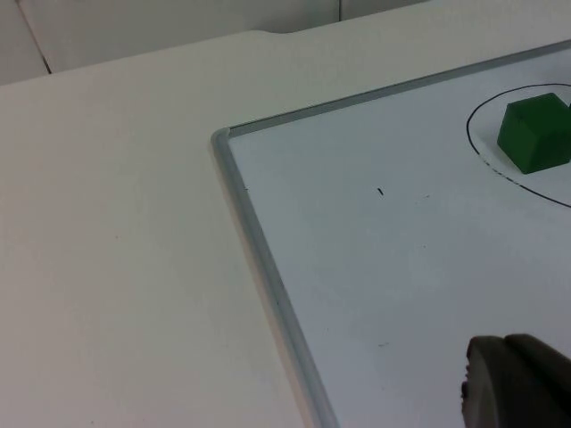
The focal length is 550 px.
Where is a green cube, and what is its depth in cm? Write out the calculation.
Position in the image: (535, 134)
Edge pixels: (533, 96), (533, 172)
Size in the image = 172 − 96 = 76 px
Physical size ≈ 7.1 cm
Depth = focal length × physical size ÷ size in the image = 550 × 7.1 ÷ 76 = 51.4 cm
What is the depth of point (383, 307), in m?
0.439
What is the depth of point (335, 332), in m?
0.426
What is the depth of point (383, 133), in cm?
57.9
